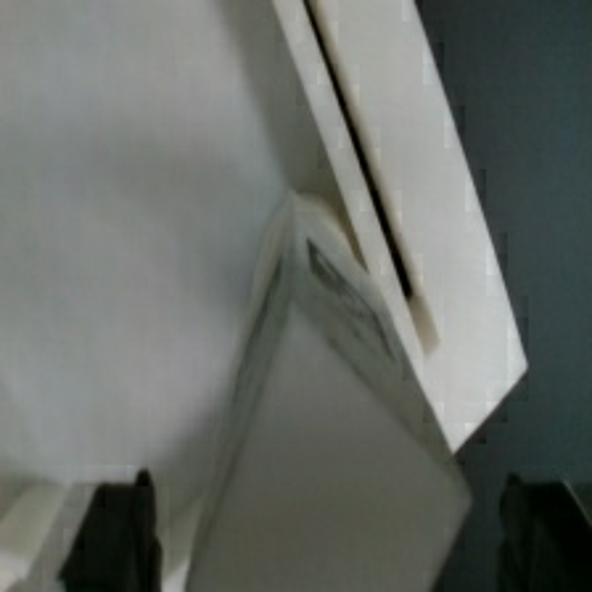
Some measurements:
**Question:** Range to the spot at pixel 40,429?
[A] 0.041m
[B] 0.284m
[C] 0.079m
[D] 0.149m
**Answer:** [D]

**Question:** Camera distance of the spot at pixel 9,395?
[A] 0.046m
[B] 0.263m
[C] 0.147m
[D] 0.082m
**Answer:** [C]

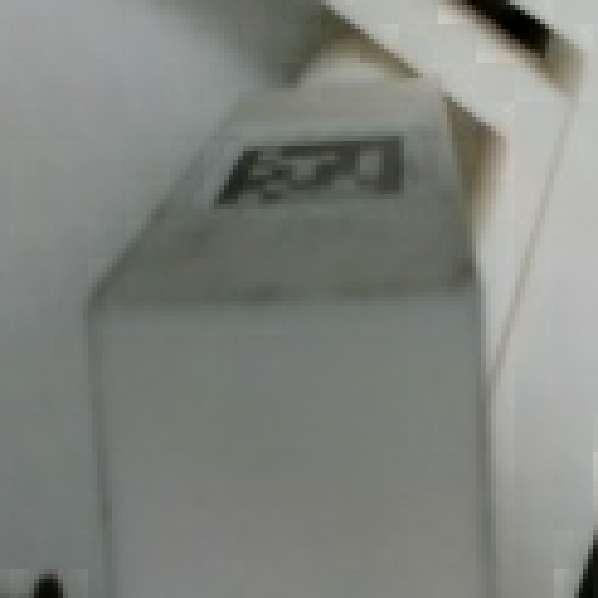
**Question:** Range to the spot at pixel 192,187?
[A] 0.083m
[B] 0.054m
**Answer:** [A]

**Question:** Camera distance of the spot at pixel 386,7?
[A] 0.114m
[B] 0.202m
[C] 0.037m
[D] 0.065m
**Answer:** [A]

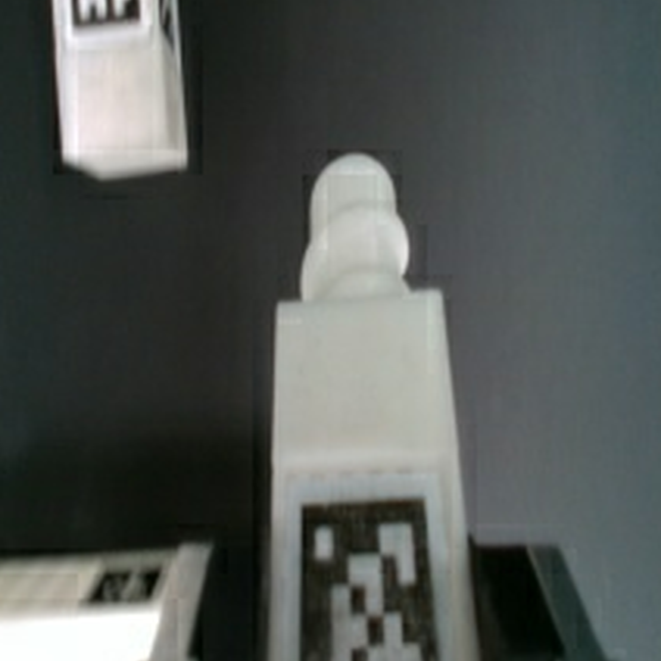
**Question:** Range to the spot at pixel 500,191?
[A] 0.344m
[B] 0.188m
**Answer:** [B]

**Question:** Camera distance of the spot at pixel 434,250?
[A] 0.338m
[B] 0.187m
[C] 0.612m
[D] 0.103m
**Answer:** [B]

